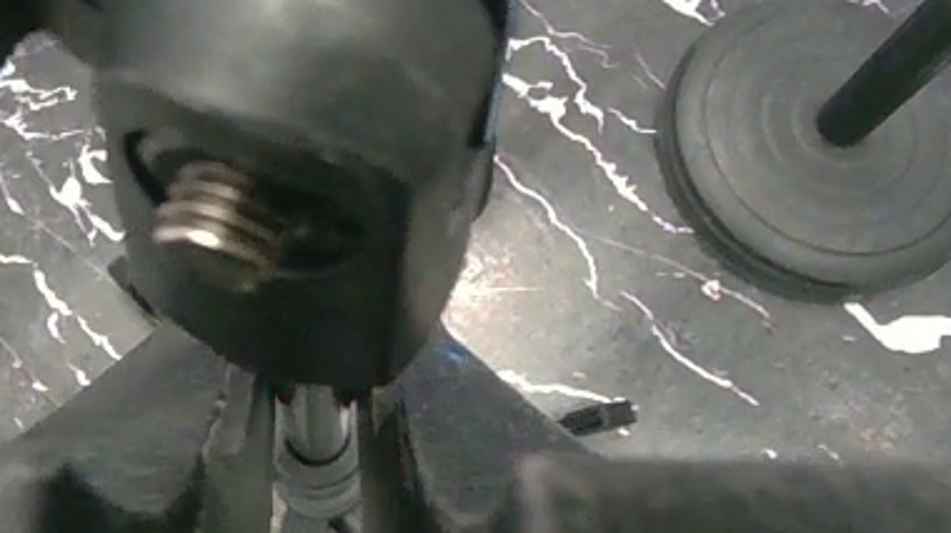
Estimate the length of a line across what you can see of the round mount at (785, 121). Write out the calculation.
True size ~ 10.6 cm
Endpoints: (701, 38), (932, 268)
Apparent size = sqrt((932 - 701)**2 + (268 - 38)**2) = 326 px
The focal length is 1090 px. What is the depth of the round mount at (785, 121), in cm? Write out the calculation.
Distance from the camera = focal length * true size / apparent size = 1090 * 10.6 / 326 = 35.4 cm
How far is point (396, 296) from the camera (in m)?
0.067
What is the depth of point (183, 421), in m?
0.085
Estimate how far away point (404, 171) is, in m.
0.057
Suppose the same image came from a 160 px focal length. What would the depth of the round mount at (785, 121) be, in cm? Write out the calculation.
Distance from the camera = focal length * true size / apparent size = 160 * 10.6 / 326 = 5.2 cm
